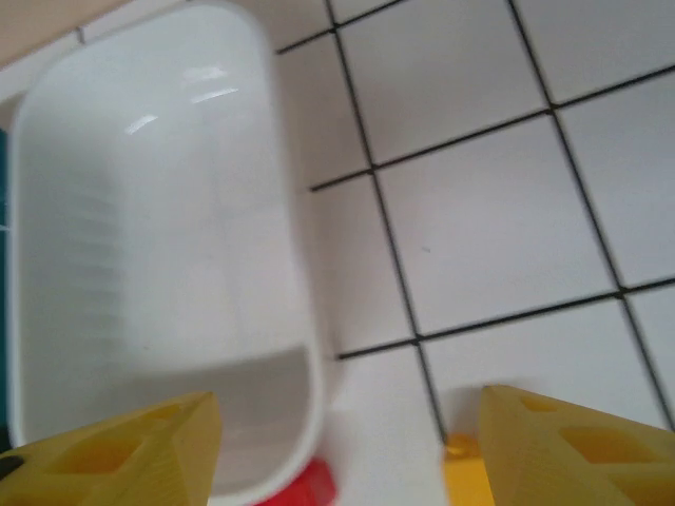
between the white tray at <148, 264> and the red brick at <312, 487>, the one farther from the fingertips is the white tray.
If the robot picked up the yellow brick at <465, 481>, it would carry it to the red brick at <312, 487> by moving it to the left in the frame.
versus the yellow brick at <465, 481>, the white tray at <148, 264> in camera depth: farther
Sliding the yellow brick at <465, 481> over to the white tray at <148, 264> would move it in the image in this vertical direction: up.
